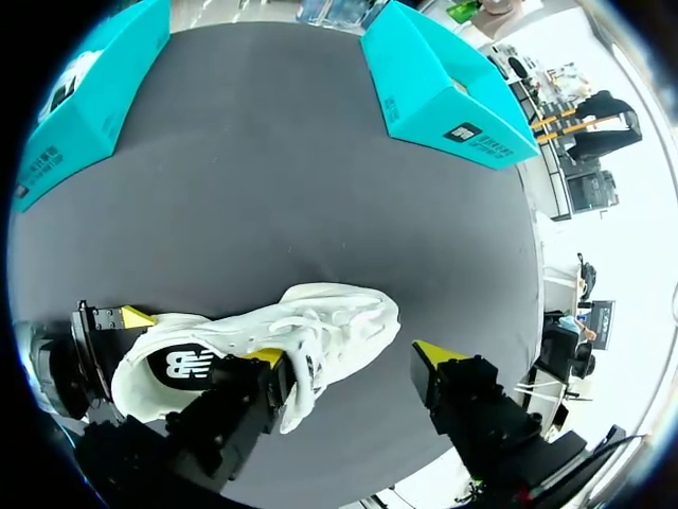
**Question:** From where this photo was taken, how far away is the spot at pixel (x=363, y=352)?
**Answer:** 204 mm

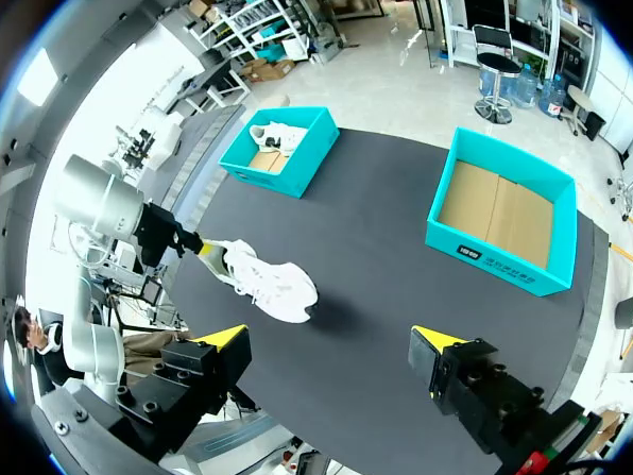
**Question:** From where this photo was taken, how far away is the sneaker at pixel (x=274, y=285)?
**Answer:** 381 mm

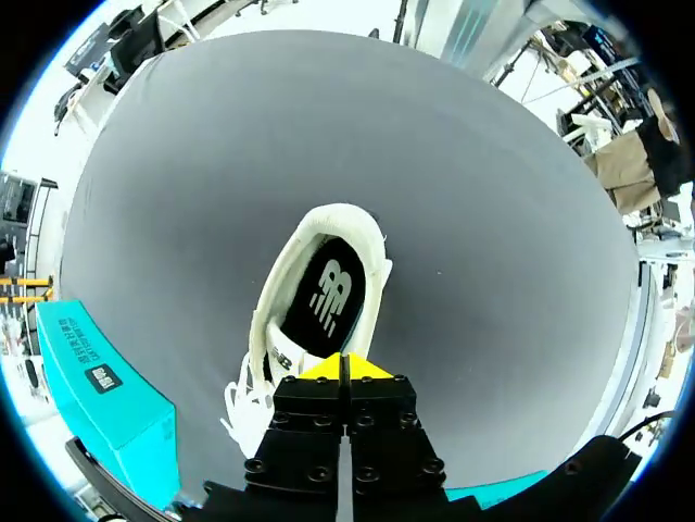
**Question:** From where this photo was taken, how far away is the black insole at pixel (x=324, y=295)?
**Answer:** 188 mm

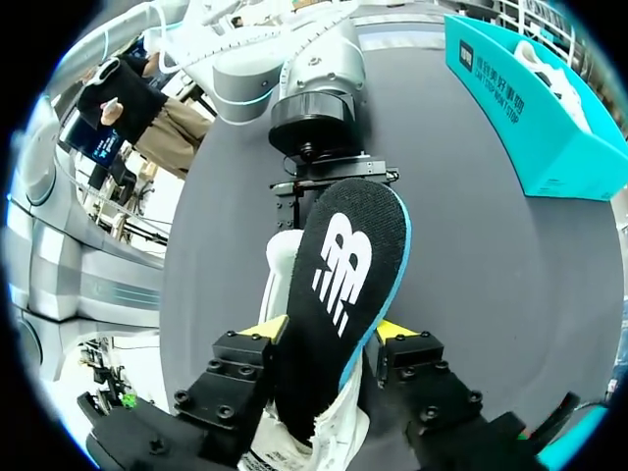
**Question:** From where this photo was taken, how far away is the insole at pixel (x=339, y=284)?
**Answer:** 96 mm

